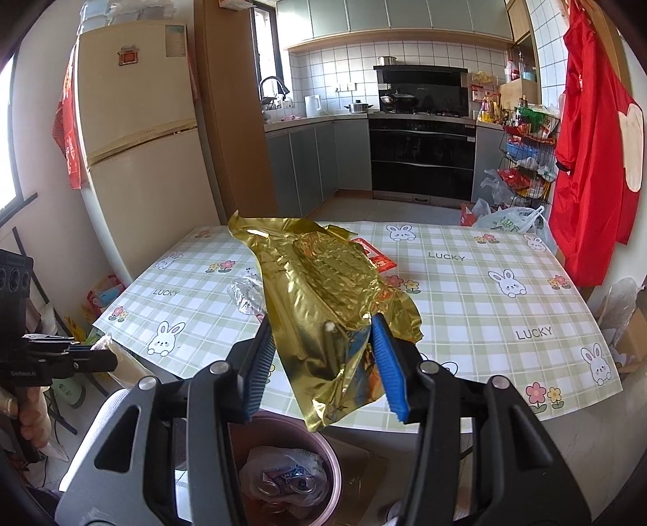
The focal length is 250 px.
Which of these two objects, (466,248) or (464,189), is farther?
(464,189)

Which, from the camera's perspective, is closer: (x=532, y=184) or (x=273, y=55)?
(x=532, y=184)

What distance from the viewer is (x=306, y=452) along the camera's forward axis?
1.322 ft

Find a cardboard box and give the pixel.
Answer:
(631, 336)

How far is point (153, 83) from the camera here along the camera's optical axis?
545 mm

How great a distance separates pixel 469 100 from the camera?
5.530 feet

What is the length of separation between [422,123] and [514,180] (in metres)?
0.895

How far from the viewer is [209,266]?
620 millimetres

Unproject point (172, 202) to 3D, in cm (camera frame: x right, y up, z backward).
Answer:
(-55.7, 21.0, -77.6)

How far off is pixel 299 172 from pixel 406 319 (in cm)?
163.3

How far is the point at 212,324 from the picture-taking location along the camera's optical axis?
437 millimetres

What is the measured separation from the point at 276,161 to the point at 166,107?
798 mm

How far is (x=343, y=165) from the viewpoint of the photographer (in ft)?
7.140

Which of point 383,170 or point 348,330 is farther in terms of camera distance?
point 383,170

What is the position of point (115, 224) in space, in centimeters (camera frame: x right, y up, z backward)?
(-67.2, 11.1, -58.7)

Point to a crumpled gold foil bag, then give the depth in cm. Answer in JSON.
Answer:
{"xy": [323, 291], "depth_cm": 12.2}

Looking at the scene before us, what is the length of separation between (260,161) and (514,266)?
1115 millimetres

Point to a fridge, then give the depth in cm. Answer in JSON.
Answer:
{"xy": [138, 141], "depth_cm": 58.3}

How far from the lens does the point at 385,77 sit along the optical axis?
1.897 meters

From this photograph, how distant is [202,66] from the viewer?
0.676 metres
